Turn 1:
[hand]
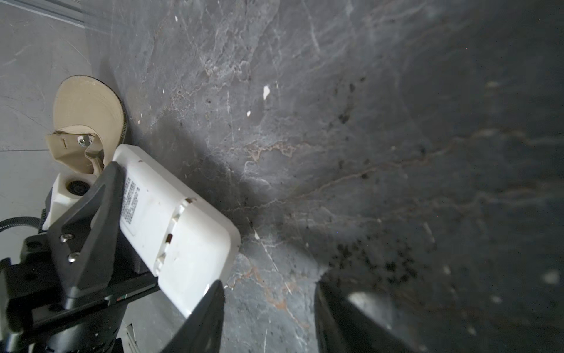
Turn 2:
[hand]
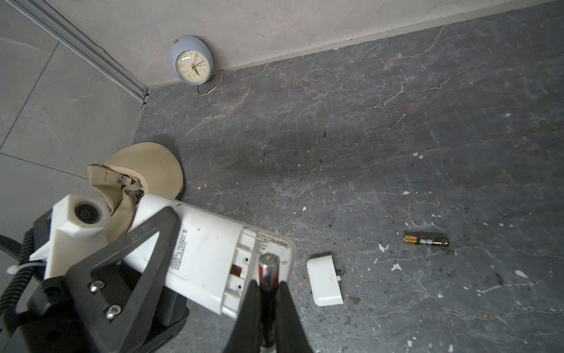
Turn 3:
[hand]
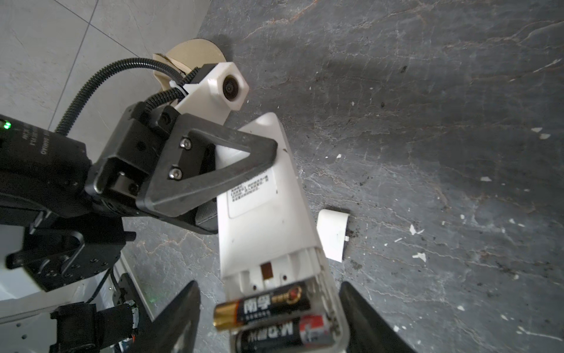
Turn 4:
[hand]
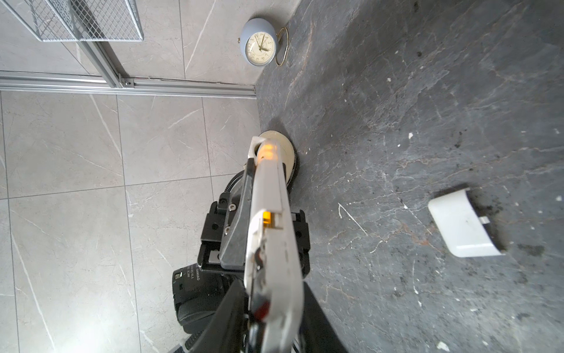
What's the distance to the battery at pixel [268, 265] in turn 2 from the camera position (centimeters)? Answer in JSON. {"answer_cm": 8.4}
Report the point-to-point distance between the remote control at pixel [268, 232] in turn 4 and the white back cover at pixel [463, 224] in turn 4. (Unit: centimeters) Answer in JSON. {"answer_cm": 20.6}
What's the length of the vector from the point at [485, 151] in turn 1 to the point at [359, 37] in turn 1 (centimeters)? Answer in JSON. {"answer_cm": 5.1}
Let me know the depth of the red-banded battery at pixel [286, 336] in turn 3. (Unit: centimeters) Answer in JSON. {"answer_cm": 7.7}
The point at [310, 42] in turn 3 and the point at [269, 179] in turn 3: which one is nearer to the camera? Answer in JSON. {"answer": "point at [269, 179] in turn 3"}
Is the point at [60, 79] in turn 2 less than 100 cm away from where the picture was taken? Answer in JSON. {"answer": true}
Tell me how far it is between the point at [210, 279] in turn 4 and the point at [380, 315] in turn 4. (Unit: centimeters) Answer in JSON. {"answer_cm": 24.9}
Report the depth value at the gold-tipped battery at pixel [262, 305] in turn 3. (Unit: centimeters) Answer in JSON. {"answer_cm": 8.5}
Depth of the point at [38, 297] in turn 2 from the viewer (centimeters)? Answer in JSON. {"answer_cm": 11.9}
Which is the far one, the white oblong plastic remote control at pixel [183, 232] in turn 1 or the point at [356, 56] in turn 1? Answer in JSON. {"answer": "white oblong plastic remote control at pixel [183, 232] in turn 1"}
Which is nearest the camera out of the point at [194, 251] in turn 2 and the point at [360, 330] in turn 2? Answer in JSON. {"answer": "point at [194, 251] in turn 2"}
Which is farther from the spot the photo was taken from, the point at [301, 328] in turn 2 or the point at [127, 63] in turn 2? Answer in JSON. {"answer": "point at [127, 63] in turn 2"}
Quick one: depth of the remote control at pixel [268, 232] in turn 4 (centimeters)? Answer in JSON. {"answer_cm": 7.0}
